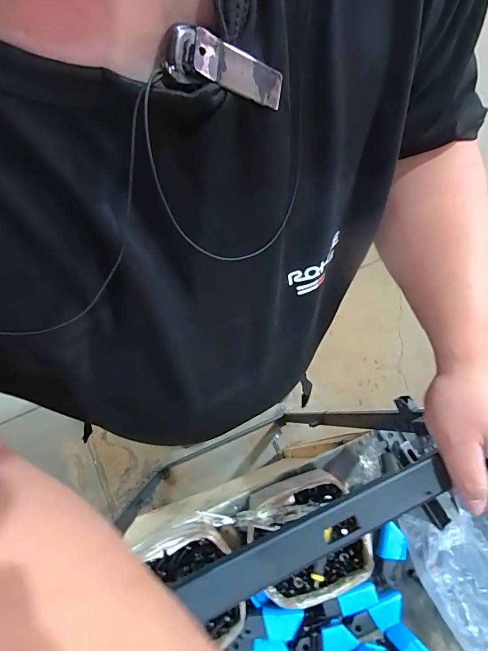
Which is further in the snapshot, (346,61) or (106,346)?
(106,346)

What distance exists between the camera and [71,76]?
15.3 centimetres

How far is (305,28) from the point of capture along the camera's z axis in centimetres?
17.9

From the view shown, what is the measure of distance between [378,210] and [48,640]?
12.83 inches

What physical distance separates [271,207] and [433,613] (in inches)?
25.83

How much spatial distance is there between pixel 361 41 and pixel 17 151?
180 mm

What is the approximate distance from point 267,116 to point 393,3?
96 millimetres

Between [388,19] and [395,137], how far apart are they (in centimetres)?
6.6

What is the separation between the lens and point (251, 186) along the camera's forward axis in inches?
8.13

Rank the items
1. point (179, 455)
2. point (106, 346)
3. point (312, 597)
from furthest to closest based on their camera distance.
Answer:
point (179, 455) → point (312, 597) → point (106, 346)

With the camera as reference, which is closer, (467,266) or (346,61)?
(346,61)

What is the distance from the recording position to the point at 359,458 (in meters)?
0.621

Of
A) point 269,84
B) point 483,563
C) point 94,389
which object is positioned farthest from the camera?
point 483,563

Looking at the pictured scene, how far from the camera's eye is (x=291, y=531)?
0.295 meters

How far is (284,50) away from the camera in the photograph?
0.174 metres

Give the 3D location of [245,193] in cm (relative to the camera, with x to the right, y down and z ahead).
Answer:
(0.1, -7.4, 20.6)

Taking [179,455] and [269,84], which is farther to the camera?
[179,455]

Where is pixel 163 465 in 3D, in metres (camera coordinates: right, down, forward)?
(-0.284, 0.492, 1.301)

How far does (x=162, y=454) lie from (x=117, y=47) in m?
1.270

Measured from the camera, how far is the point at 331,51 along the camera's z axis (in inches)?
7.46

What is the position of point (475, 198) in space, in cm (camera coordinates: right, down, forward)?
(21.1, -11.6, 33.8)

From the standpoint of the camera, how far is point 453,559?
570 mm

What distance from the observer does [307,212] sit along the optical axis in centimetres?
24.2
